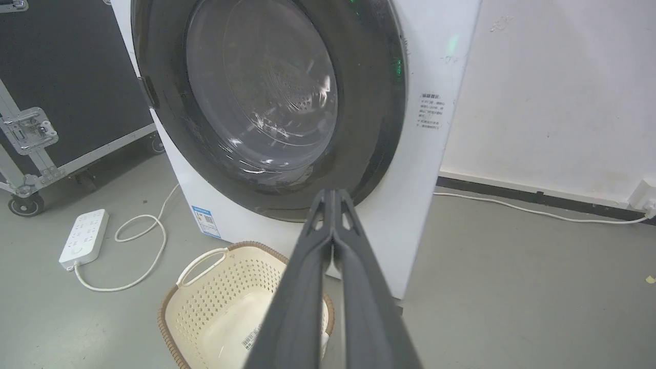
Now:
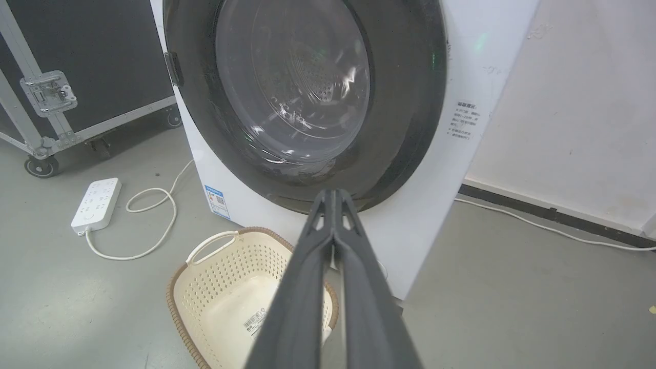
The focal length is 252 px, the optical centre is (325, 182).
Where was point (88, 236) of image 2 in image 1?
[78, 270]
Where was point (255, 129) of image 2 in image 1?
[233, 141]
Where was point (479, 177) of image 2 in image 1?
[466, 170]
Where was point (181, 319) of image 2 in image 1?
[175, 342]
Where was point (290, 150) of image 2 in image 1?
[269, 160]
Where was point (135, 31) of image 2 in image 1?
[112, 62]
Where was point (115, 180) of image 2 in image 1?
[101, 211]
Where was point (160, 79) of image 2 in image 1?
[140, 107]
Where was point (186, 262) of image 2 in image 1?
[177, 284]
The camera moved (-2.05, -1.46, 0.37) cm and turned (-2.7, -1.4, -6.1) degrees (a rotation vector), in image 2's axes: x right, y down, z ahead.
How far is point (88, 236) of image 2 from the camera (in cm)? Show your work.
In image 1: (78, 270)
Lens distortion: too large to triangulate
Depth by eye ≈ 72.8 cm
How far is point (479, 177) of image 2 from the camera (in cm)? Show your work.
In image 1: (466, 170)
Lens distortion: small
Corrected for the turn = (466, 170) rotated by (2.7, 1.4, 6.1) degrees = (476, 173)
Disparity in y = 173 - 177 = -4 px, too small to triangulate
Depth by eye ≈ 89.8 cm
